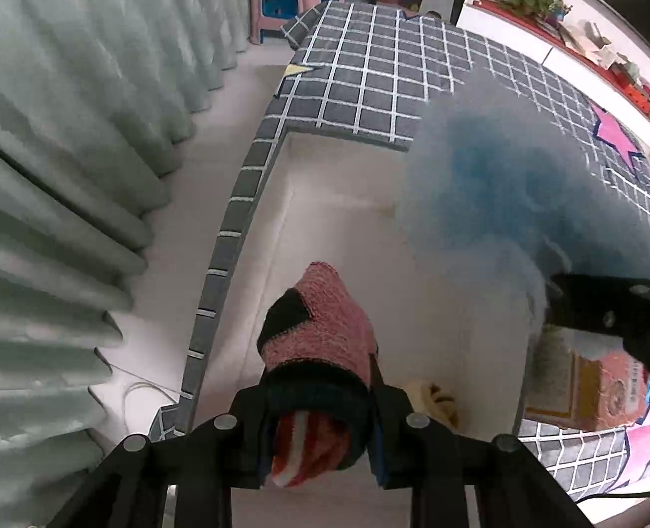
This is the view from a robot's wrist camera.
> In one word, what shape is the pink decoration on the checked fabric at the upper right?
Star
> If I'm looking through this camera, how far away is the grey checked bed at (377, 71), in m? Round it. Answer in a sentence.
From the look of it, the grey checked bed at (377, 71) is 0.36 meters from the camera.
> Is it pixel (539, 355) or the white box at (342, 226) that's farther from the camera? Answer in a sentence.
For pixel (539, 355) versus the white box at (342, 226), the deeper object is the white box at (342, 226).
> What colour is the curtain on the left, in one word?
Green
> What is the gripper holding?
It is holding a bundled pink knitted item with dark and red-and-white striped parts.
